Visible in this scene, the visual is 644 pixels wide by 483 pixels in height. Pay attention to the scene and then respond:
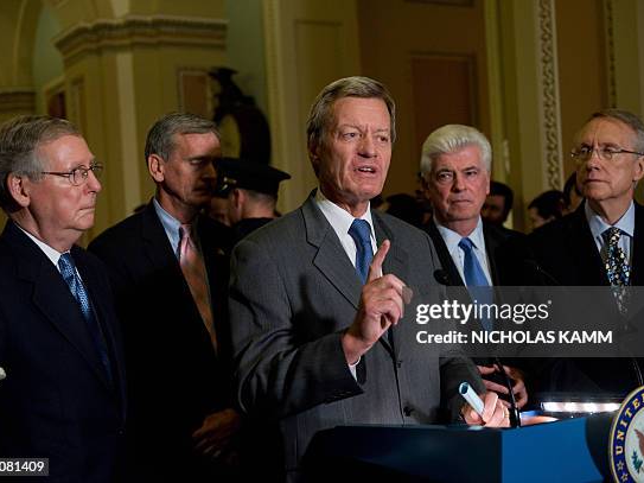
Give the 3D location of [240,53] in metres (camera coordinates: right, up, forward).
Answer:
(-0.70, 1.61, 8.81)

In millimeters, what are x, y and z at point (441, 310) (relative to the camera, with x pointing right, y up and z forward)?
(268, -154, 2278)

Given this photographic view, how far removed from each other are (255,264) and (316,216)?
0.19 m

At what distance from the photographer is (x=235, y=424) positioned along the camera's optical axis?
278cm

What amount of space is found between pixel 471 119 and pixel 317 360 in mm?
7672

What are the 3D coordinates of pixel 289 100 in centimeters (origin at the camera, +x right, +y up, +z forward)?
(-24, 108, 779)

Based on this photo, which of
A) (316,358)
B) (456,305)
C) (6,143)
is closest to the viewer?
(316,358)

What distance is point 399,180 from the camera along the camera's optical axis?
8648mm

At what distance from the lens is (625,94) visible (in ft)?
16.6

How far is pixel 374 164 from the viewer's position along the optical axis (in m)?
2.14

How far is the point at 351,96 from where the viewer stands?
214 centimetres

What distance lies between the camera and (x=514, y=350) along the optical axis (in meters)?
2.91

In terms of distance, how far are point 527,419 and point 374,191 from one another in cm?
57

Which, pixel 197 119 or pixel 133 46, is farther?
pixel 133 46

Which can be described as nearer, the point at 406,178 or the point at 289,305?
the point at 289,305

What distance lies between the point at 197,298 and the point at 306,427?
3.39 feet

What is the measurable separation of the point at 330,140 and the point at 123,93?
7.45 m

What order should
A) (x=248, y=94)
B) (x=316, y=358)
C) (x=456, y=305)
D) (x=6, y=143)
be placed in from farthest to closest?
(x=248, y=94)
(x=456, y=305)
(x=6, y=143)
(x=316, y=358)

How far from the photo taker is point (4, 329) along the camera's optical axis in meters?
2.13

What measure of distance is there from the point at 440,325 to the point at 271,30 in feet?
19.4

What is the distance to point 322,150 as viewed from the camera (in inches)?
85.6

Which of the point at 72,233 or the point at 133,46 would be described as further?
the point at 133,46

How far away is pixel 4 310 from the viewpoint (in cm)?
215
